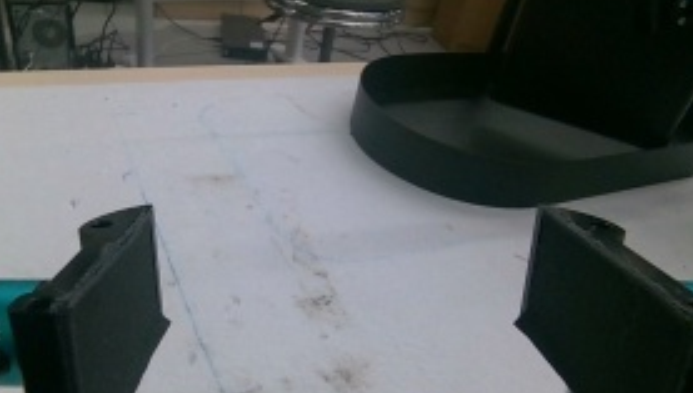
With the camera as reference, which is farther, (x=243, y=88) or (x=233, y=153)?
(x=243, y=88)

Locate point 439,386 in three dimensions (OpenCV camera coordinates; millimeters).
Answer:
(34, 70, 200)

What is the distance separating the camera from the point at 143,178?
274 mm

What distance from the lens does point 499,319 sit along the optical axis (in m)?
0.238

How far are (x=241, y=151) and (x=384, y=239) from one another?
0.103m

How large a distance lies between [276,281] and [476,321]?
87 mm

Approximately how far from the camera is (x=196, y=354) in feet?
0.620

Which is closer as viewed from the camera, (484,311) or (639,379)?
(639,379)

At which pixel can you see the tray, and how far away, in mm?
[466,166], 302 mm

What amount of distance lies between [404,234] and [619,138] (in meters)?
0.225

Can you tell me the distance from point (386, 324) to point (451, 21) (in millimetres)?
2670

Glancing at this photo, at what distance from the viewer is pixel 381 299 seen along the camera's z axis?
0.234 meters

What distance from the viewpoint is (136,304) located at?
0.286ft

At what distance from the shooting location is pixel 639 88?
1.274ft

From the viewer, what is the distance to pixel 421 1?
111.40 inches

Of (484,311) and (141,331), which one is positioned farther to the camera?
(484,311)

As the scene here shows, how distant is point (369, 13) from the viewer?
1.165 metres

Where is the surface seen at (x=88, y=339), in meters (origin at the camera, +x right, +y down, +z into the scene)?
(-0.035, 0.020, 0.071)
